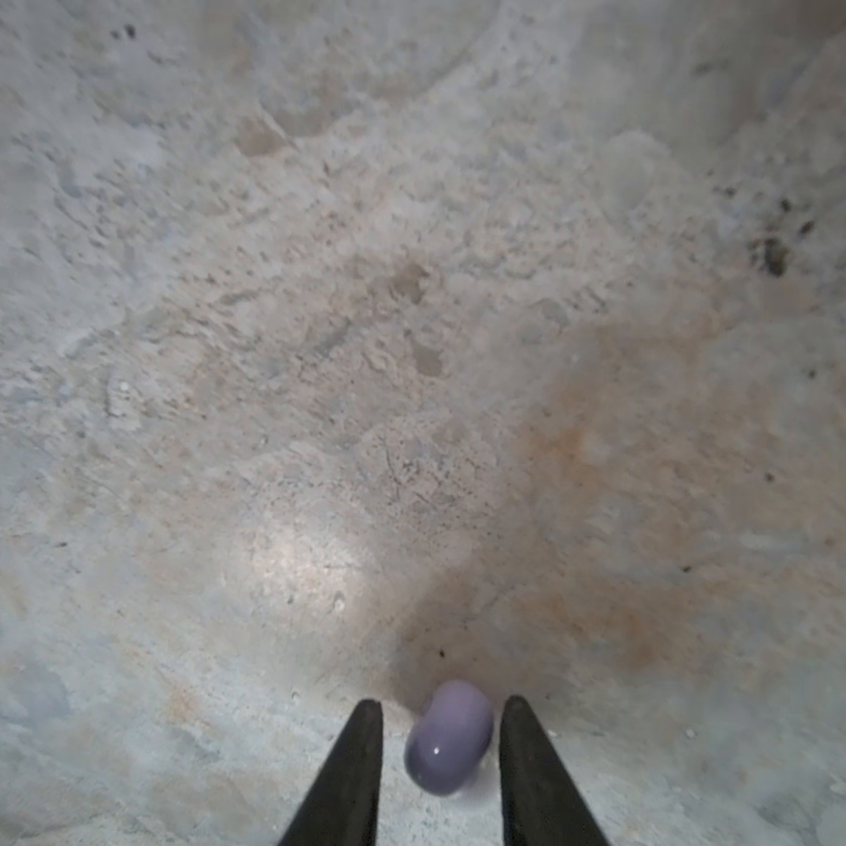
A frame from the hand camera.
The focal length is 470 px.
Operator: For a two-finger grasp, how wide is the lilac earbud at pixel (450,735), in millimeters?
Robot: About 14 mm, judging by the image.
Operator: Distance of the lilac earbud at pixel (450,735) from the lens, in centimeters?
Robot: Estimated at 9.4 cm.
